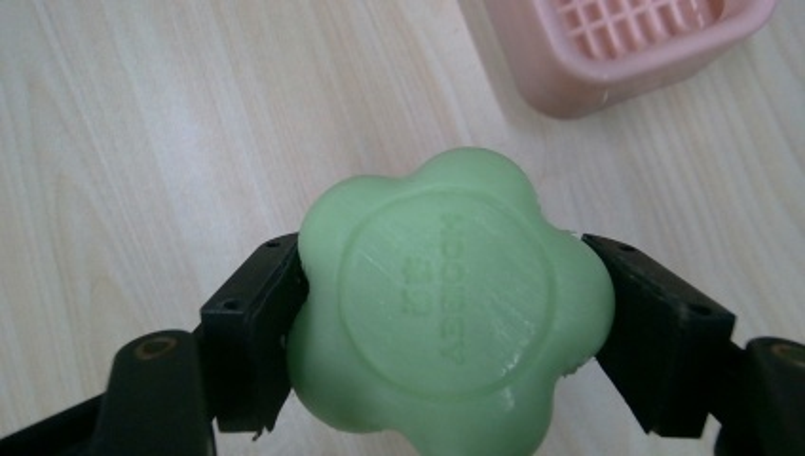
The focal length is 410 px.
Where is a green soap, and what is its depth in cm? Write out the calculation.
Pixel: (460, 308)
Endpoints: (308, 302), (612, 302)
Size in the image = 612 - 308 = 304 px
Physical size ≈ 5.6 cm
Depth = focal length * physical size / size in the image = 410 * 5.6 / 304 = 7.6 cm
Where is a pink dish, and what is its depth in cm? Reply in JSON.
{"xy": [614, 42], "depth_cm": 15.4}
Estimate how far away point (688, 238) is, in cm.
16.8
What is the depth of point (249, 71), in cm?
16.9
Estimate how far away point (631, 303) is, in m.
0.077
